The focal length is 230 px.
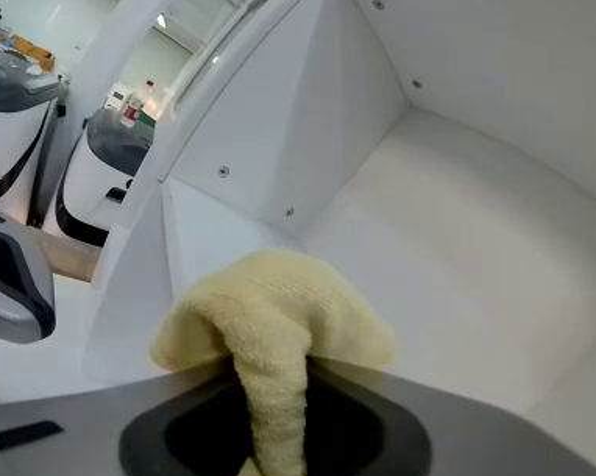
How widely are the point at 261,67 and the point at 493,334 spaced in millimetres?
373

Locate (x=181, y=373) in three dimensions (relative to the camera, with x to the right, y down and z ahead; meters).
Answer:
(-0.045, 0.053, 0.078)

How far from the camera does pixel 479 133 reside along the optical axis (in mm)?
264

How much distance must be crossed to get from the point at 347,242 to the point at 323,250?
0.042 m

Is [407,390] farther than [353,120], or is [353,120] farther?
[353,120]

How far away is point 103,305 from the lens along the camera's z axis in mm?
291

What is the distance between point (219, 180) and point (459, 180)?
1.003ft

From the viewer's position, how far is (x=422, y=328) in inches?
9.75

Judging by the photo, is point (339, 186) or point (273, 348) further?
point (339, 186)

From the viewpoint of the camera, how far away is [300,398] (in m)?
0.076

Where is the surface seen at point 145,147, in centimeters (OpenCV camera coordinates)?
(-60.5, -36.9, 80.9)

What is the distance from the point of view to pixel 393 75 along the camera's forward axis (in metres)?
0.298

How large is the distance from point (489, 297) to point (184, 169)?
0.365 metres

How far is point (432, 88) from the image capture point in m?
0.267

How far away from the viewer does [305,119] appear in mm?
283

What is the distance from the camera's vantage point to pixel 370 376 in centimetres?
7.6

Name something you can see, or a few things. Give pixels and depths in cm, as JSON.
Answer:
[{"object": "yellow cloth", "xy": [273, 309], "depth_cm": 8.0}]

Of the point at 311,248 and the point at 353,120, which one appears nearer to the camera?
the point at 353,120
